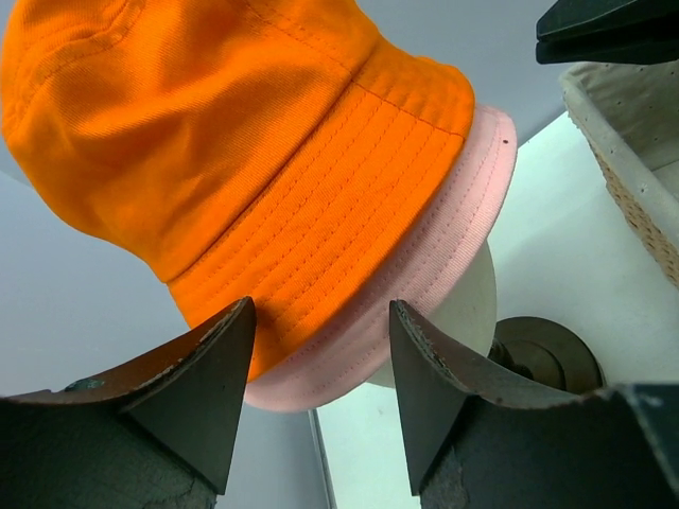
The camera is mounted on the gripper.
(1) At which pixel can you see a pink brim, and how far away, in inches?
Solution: x=424, y=270, 5.6 inches
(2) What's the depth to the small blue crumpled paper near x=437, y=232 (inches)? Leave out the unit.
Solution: Not in this picture
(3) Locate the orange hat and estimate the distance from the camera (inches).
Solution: x=244, y=158, 5.6 inches
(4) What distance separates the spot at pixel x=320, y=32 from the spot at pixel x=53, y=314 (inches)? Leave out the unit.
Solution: 16.7
